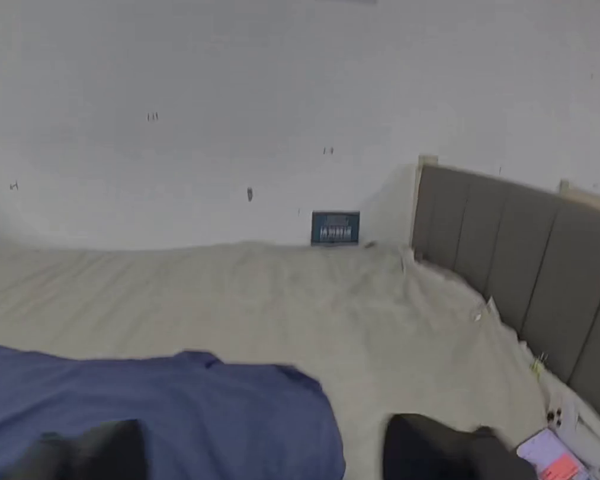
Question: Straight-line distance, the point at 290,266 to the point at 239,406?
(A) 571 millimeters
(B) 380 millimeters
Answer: A

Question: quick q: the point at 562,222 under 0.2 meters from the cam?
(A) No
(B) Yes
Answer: A

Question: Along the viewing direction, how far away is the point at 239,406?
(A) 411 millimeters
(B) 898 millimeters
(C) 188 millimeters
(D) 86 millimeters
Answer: A

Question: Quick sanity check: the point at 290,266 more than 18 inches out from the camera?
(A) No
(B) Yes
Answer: B

